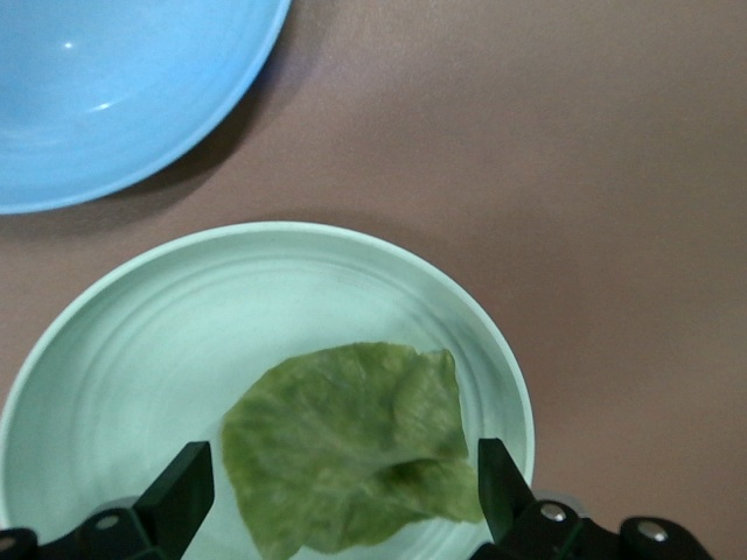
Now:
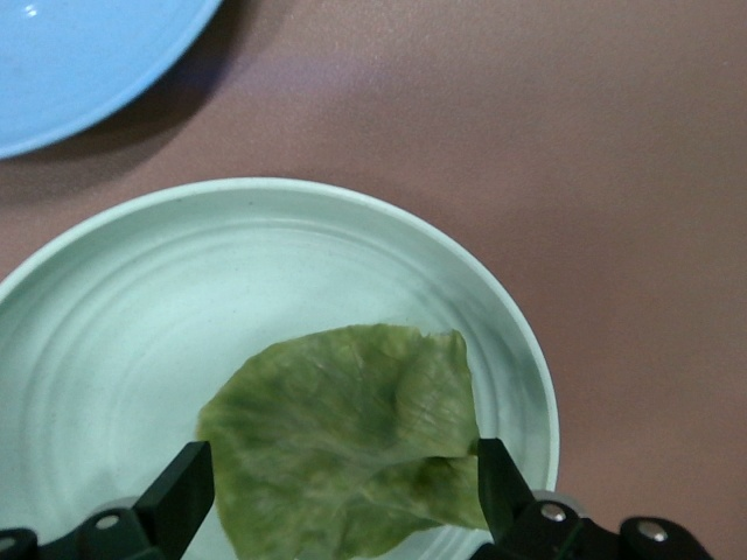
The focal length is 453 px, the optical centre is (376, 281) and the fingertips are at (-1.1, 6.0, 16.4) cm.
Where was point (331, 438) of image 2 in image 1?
[337, 440]
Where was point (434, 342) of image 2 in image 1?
[427, 359]
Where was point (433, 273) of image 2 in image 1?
[427, 298]
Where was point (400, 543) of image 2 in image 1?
[396, 533]
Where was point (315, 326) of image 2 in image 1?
[325, 342]
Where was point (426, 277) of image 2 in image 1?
[421, 301]
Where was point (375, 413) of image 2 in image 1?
[375, 419]
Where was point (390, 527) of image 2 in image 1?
[386, 519]
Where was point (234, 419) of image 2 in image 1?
[253, 422]
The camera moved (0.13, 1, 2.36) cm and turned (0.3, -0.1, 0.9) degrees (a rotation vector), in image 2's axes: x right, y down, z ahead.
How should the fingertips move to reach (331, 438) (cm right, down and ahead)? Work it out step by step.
Match in image 1: (337, 440)
Lens distortion: small
With the camera's turn undone = (337, 440) rotated by (-0.3, 0.1, -0.9) degrees = (340, 443)
Disparity in x = 340 - 331 = 9 px, too small to triangulate
Estimated depth ≈ 15.2 cm
Right of the camera = (x - centre x) · depth / focal length = (331 - 376) · 15.2 / 453 = -1.5 cm
Down from the camera = (y - centre y) · depth / focal length = (438 - 281) · 15.2 / 453 = 5.3 cm
Offset = (right, down, depth) - fingertips = (-1.5, 5.3, 15.2) - (-1.1, 6.0, 16.4) = (-0.4, -0.7, -1.2) cm
Between the fingers? yes
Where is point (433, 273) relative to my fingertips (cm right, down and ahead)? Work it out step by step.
Match in image 1: (427, 298)
Lens distortion: small
With the camera's turn undone = (427, 298) rotated by (-0.3, 0.1, -0.9) degrees = (428, 300)
Disparity in y = 300 - 273 = 27 px
Pixels from centre = 300 - 281 = 19 px
Depth = (focal length · move down - pixels from centre · move ahead) / disparity = (453 · 1 - 19 · 2.36) / 27 = (453 - 44.84) / 27 = 408.16 / 27 = 15.1 cm
Right of the camera = (x - centre x) · depth / focal length = (433 - 376) · 15.1 / 453 = 1.9 cm
Down from the camera = (y - centre y) · depth / focal length = (273 - 281) · 15.1 / 453 = -0.3 cm
Offset = (right, down, depth) - fingertips = (1.9, -0.3, 15.1) - (-1.1, 6.0, 16.4) = (3.0, -6.3, -1.3) cm
Between the fingers? no
